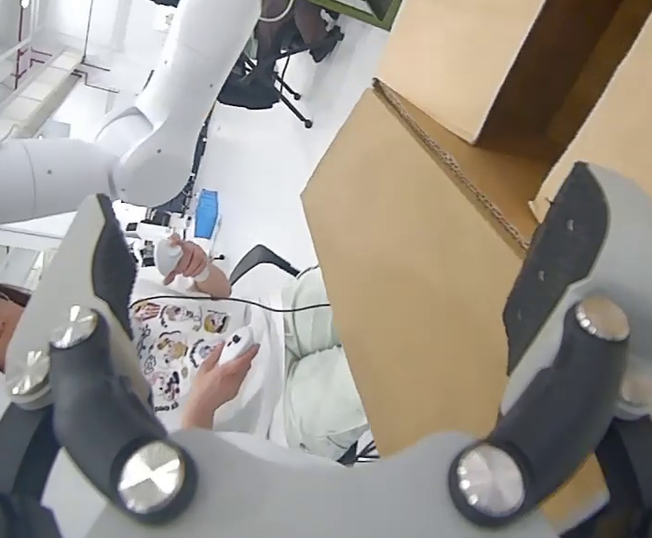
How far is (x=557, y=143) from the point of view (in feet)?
1.04

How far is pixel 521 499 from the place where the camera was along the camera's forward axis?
0.06 meters

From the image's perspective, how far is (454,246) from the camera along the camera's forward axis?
0.22 m

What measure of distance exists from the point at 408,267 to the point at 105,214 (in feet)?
0.57

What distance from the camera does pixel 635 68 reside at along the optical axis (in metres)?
0.15

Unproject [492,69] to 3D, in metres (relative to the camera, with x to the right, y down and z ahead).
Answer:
(0.099, -0.118, 0.244)

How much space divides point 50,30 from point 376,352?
749.1cm

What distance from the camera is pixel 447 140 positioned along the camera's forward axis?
0.27 meters

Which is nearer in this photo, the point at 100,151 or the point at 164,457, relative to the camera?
the point at 164,457

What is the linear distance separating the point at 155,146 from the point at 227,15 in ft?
0.60

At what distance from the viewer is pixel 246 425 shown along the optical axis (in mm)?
918

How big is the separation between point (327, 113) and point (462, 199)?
2436 millimetres

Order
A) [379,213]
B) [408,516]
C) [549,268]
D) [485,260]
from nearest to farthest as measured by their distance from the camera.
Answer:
1. [408,516]
2. [549,268]
3. [485,260]
4. [379,213]

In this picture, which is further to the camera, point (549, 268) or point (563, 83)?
point (563, 83)

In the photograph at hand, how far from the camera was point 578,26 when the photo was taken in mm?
273

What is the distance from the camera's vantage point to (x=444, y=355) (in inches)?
8.72

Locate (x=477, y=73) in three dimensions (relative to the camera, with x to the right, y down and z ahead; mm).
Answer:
(93, -120, 254)

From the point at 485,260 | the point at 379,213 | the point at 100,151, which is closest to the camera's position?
the point at 485,260

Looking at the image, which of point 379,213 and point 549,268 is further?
point 379,213

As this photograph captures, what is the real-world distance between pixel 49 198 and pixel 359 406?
61.8 cm

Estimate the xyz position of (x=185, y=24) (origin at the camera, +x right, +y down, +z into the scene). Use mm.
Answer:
(-158, -265, 446)

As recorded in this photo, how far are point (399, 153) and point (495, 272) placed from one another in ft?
0.34

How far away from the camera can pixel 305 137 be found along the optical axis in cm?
275.3
